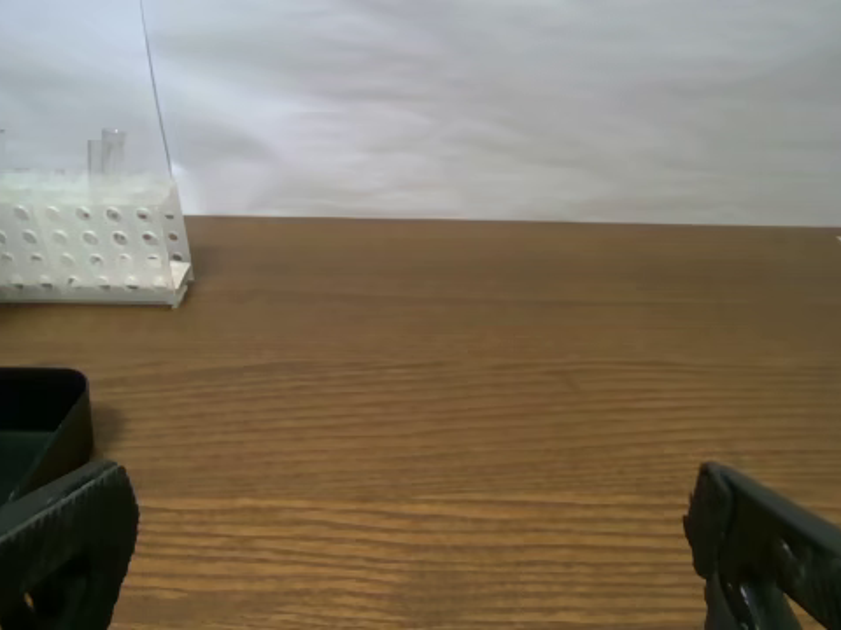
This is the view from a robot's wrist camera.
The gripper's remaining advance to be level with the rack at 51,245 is thirty-three centimetres.
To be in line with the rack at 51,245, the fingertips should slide twenty-eight centimetres left.
